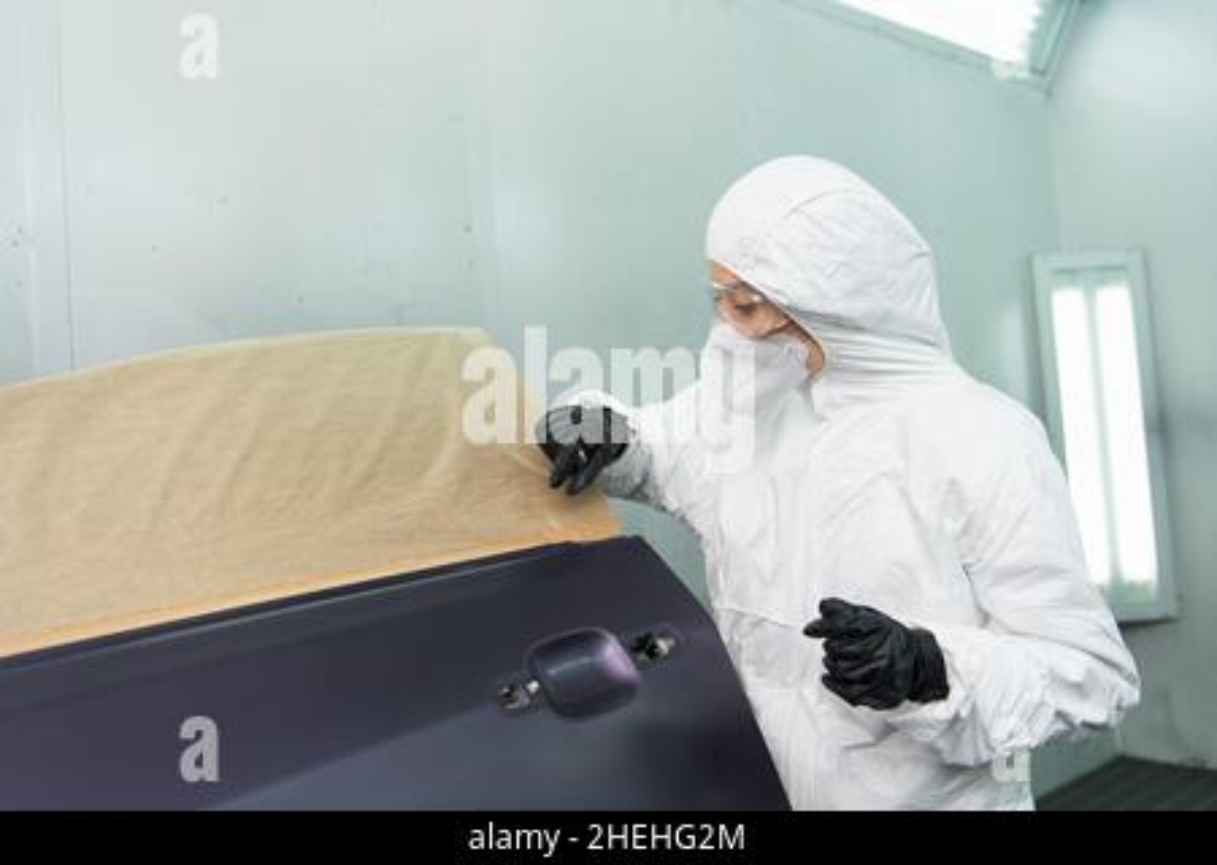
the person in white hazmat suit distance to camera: 1.6 meters
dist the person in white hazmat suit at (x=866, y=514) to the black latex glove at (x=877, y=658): 0.2 meters
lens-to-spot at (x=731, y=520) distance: 1.7 meters
